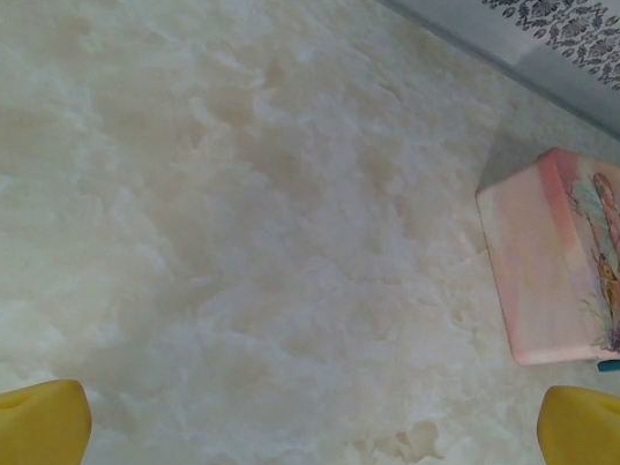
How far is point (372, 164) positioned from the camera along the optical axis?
39.1 centimetres

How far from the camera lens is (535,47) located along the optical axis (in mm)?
590

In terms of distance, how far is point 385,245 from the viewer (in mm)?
366

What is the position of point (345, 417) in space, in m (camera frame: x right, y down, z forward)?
(0.024, 0.121, 0.295)

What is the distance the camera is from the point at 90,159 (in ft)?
0.881

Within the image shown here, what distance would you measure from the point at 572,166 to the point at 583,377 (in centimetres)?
21.1

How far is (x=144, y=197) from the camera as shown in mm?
278

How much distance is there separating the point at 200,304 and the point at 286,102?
0.181 metres

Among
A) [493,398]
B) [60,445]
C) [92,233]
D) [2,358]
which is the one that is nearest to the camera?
[60,445]

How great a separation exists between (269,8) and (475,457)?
1.316ft

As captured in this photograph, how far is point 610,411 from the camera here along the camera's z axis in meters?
0.077

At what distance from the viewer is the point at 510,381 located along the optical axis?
1.267 feet

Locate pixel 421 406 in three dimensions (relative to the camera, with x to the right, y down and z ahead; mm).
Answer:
(82, 128, 329)

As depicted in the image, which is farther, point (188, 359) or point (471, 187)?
point (471, 187)

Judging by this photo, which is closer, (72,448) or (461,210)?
(72,448)

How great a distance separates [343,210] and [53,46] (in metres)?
0.223

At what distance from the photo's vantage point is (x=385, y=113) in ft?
1.392

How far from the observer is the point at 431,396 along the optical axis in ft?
1.105

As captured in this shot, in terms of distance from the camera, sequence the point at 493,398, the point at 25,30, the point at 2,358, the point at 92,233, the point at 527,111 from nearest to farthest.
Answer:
the point at 2,358 → the point at 92,233 → the point at 25,30 → the point at 493,398 → the point at 527,111

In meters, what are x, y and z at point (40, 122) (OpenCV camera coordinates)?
(-0.155, -0.063, 0.261)

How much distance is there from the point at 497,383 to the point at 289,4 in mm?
376

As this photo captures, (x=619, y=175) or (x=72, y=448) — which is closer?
(x=72, y=448)

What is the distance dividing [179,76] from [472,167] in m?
0.301
